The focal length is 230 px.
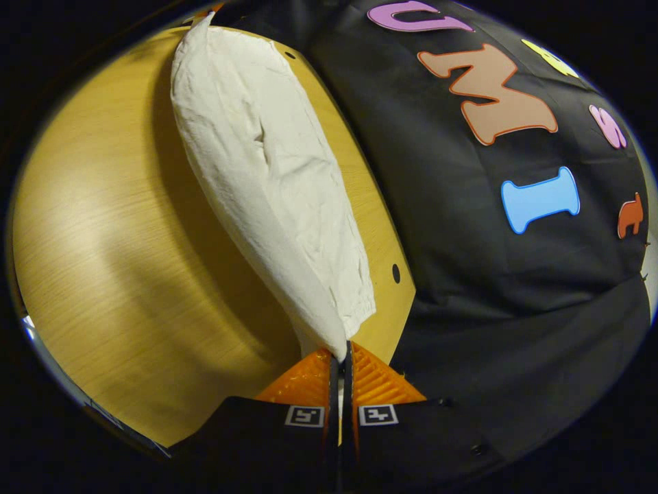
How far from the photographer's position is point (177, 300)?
136 millimetres

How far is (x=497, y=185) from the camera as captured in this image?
453 millimetres

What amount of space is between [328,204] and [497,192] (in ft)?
1.591

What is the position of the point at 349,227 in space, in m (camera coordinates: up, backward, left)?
(0.040, -0.396, -0.038)

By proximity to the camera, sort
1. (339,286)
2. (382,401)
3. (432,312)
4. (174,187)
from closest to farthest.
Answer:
(382,401)
(174,187)
(339,286)
(432,312)

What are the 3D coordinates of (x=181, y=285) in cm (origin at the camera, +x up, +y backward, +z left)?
(-3.3, -14.2, 11.7)

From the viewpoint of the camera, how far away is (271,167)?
0.261 meters

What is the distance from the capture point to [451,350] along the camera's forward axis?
24.63 inches

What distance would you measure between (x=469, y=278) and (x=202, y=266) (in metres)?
0.710

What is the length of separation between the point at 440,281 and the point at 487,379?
444 millimetres

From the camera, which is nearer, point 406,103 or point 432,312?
point 406,103

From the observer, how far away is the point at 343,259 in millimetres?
350

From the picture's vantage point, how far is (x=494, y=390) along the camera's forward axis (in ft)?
1.287

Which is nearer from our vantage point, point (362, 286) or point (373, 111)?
point (362, 286)

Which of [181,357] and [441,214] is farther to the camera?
[441,214]

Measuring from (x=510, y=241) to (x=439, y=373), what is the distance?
54.7cm

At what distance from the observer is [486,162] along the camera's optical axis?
44.2 centimetres

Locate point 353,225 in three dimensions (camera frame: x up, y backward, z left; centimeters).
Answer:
(4.6, -40.5, -4.5)

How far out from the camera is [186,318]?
0.450 feet

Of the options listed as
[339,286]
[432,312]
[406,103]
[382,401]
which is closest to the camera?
[382,401]

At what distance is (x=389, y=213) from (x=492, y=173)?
0.345 m

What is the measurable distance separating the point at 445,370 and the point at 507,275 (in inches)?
16.57

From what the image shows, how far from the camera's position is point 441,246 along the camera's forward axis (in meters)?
0.589
